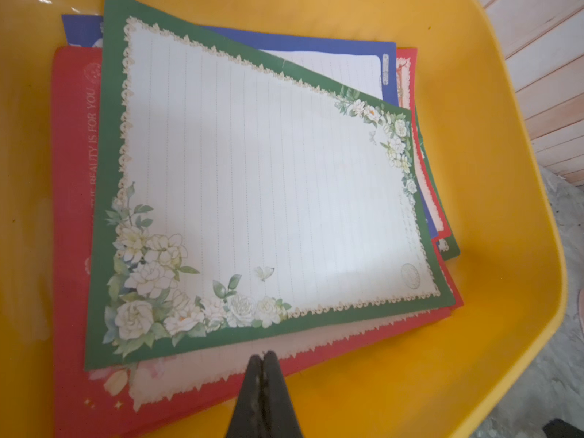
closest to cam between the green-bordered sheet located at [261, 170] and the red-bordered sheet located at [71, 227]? The red-bordered sheet.
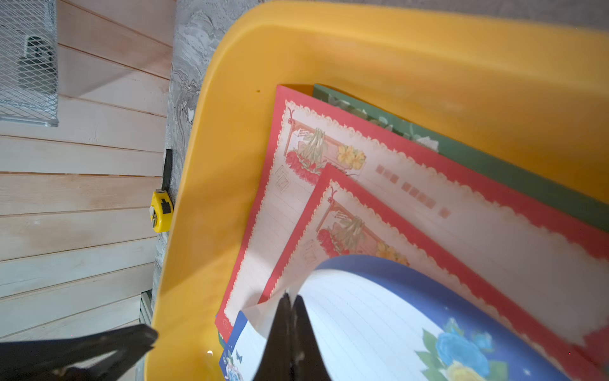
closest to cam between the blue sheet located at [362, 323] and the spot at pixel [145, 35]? The blue sheet located at [362, 323].
